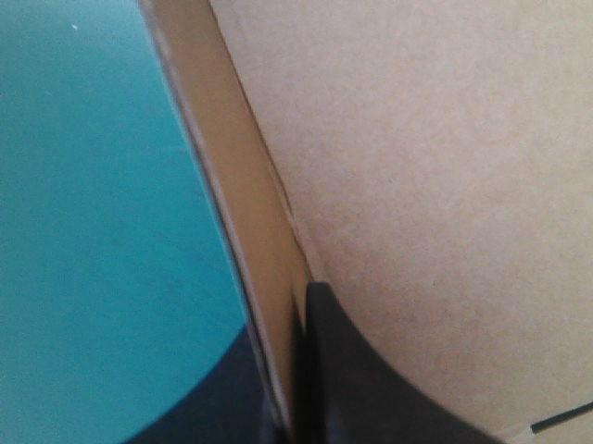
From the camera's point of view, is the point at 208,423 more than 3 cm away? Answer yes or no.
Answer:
Yes
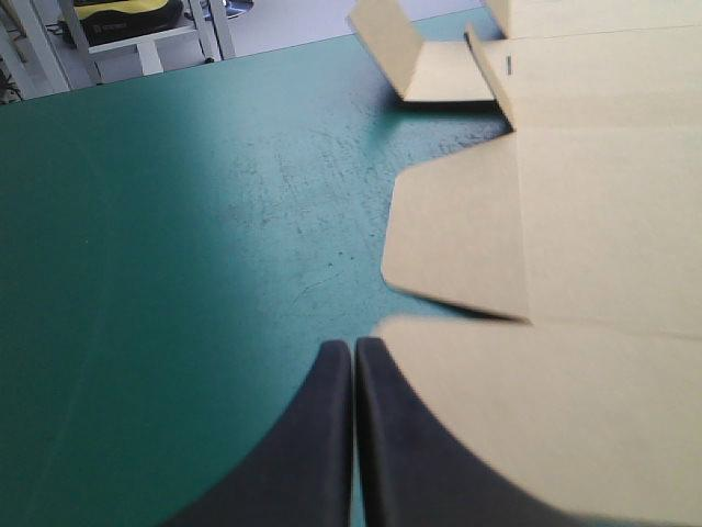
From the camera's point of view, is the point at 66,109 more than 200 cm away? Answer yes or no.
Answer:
No
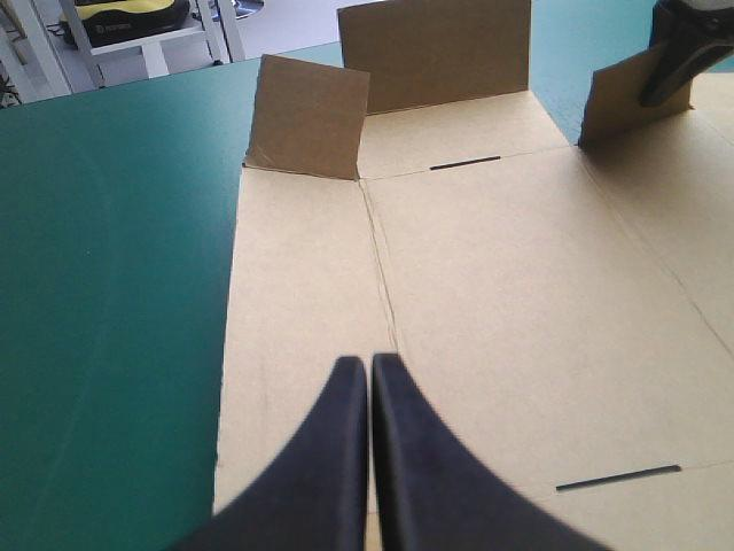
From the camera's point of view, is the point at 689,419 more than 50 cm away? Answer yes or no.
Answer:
No
